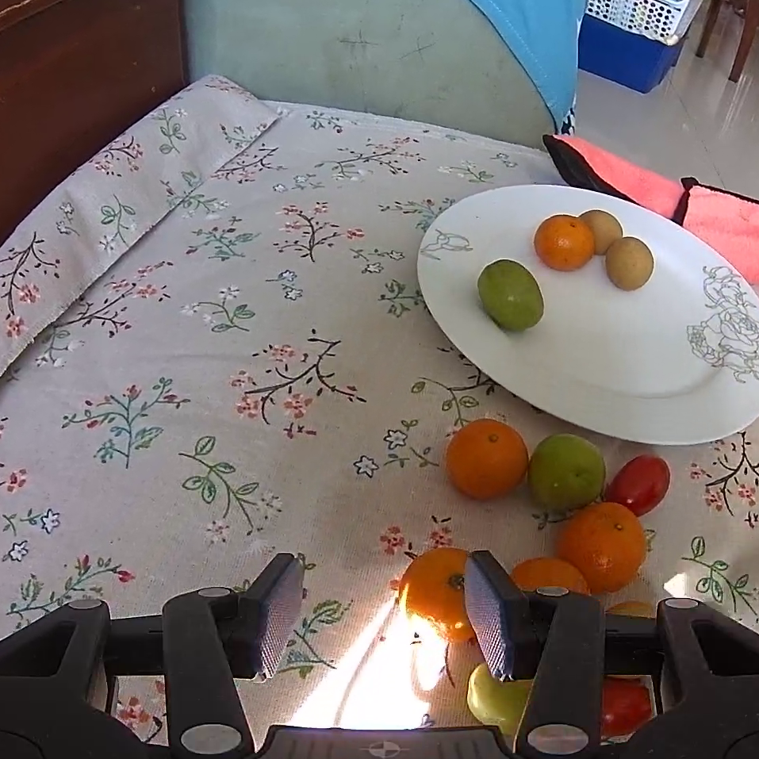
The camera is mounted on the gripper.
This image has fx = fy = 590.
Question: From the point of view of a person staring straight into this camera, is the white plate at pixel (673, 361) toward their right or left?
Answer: left

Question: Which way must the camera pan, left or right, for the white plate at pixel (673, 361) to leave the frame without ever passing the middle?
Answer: left

